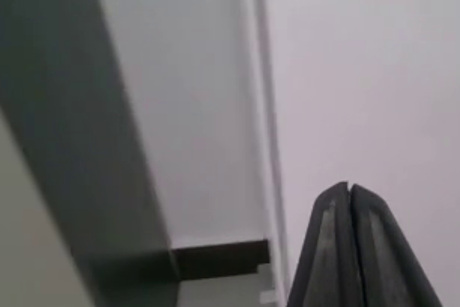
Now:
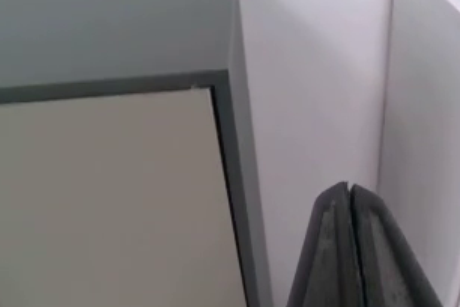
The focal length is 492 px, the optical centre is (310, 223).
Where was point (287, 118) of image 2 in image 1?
[142, 3]
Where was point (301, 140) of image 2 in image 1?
[162, 31]
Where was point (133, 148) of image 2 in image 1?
out of view
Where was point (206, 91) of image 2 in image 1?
out of view
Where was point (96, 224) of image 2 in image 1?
out of view
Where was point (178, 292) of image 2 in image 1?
out of view
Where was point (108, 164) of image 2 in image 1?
out of view
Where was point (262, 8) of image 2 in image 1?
out of view
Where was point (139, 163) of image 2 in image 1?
out of view
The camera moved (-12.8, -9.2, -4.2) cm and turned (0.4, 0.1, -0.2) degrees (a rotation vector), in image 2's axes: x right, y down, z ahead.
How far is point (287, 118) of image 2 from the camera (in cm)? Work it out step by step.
Same point in image 1: (142, 3)
Lens distortion: small
Without the rotation = (142, 3) rotated by (-0.4, -0.1, 0.2) degrees = (142, 6)
Disparity in x = 142 - 287 = -145 px
Pixels from centre = 142 - 310 = -168 px
Depth = (focal length * move right - pixels from centre * move ahead) / disparity = (492 * (-12.8) - (-168) * (-4.2)) / (-145) = (-6297.6 - 705.6) / (-145) = -7003.2 / (-145) = 48.3 cm
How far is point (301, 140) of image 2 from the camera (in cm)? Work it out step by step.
Same point in image 1: (162, 31)
Lens distortion: small
Without the rotation = (162, 31) rotated by (-0.4, -0.1, 0.2) degrees = (162, 34)
Disparity in x = 162 - 301 = -139 px
Pixels from centre = 162 - 310 = -148 px
Depth = (focal length * move right - pixels from centre * move ahead) / disparity = (492 * (-12.8) - (-148) * (-4.2)) / (-139) = (-6297.6 - 621.6) / (-139) = -6919.2 / (-139) = 49.8 cm
